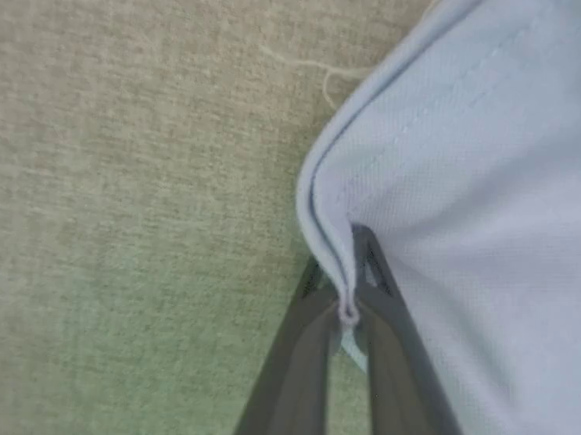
### how far apart the spot at 382,320 and the spot at 163,86
I need it in m. Format: JSON
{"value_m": 0.065}

### What is the depth value of the spot at 129,308? I need it in m. Format: JSON
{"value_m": 0.090}

### Tell me the distance from the camera to the spot at 306,33. I need it in m. Format: JSON
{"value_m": 0.077}

### I need the actual distance from the spot at 464,82 to the spot at 306,33, not the on-screen one. I need it in m. Format: JSON
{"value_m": 0.040}

### How far into the scene is the spot at 382,320, counting from the camera? I need it in m. Format: JSON
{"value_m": 0.073}

